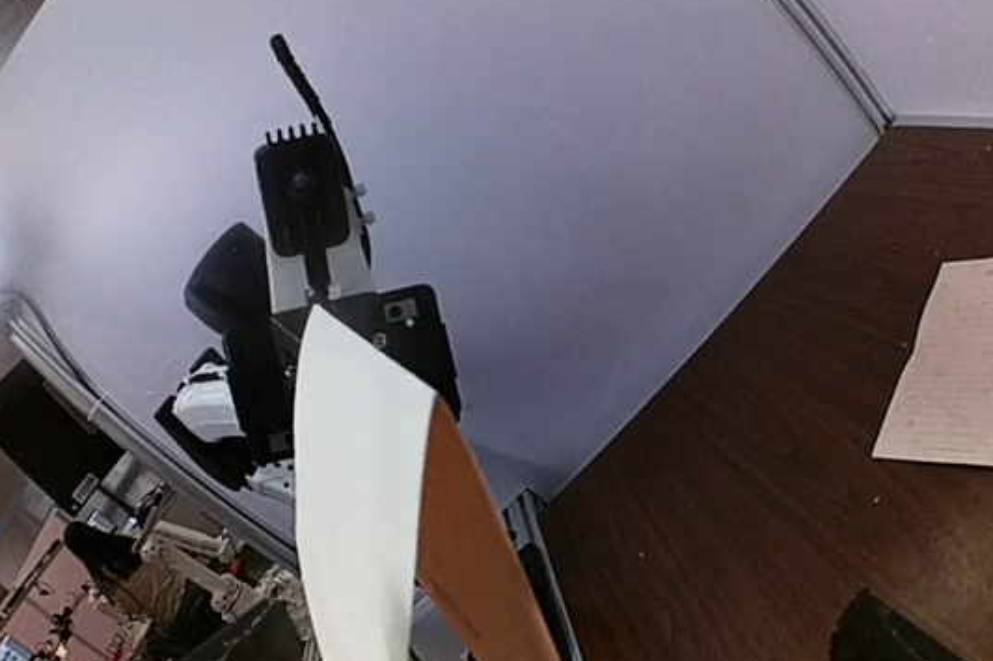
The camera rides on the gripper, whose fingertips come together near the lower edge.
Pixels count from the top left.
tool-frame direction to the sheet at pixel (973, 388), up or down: down
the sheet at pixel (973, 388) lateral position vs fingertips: right: 31 cm
